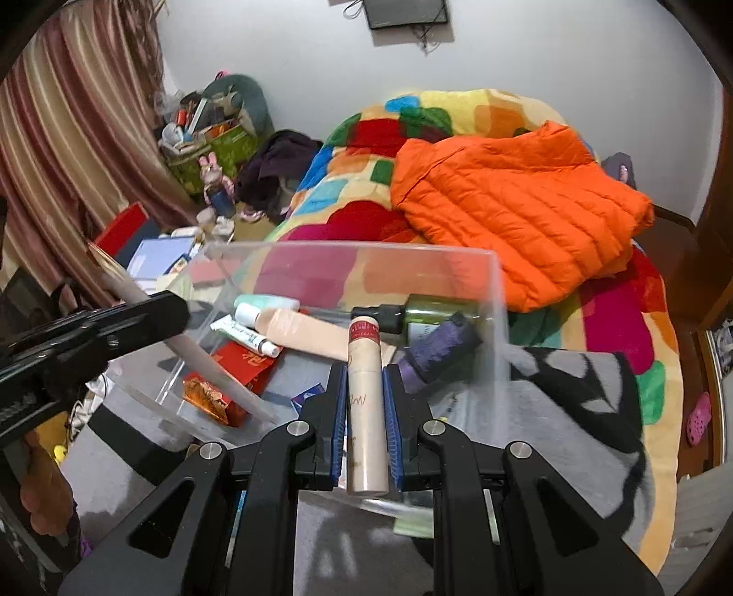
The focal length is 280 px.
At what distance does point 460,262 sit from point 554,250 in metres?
0.222

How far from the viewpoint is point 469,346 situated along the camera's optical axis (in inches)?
6.21

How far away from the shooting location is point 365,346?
0.125m

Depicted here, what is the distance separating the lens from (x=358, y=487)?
0.279ft

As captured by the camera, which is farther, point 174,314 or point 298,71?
point 298,71

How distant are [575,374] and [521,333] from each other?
0.710 feet

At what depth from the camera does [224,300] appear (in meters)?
0.270

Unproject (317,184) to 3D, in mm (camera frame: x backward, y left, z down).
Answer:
(-660, 107, -300)

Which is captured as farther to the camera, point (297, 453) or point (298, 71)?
point (298, 71)

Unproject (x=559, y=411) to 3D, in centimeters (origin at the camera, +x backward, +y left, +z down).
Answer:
(-14.3, -13.1, 7.1)

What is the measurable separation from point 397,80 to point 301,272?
4.985ft

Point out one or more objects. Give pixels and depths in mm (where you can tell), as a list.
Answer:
- mint tube (266, 303): 256 mm
- long thin pale stick (202, 362)
- red band (364, 329)
- colourful patchwork blanket (358, 220): 463 mm
- clear plastic box (497, 294)
- green bottle (431, 310): 190 mm

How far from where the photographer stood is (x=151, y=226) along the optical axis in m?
0.881

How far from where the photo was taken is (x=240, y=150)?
1.395 meters

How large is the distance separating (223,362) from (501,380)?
0.202 meters

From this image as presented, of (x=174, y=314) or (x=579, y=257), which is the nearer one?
(x=174, y=314)

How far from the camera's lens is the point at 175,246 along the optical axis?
0.751m

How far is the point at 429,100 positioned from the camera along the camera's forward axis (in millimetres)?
611
